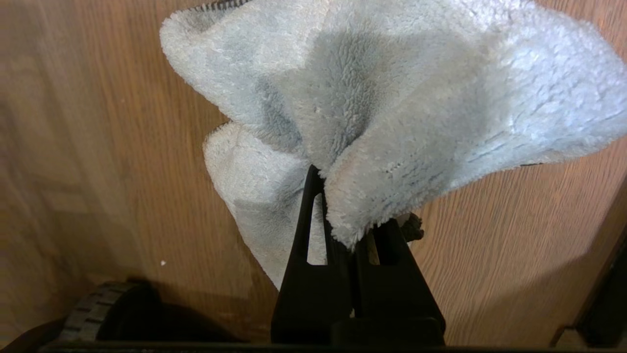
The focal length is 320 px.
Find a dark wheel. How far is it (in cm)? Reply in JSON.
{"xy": [116, 314], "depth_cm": 42.7}
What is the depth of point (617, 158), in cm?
32.9
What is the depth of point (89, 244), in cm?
49.1
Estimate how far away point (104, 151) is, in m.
0.413
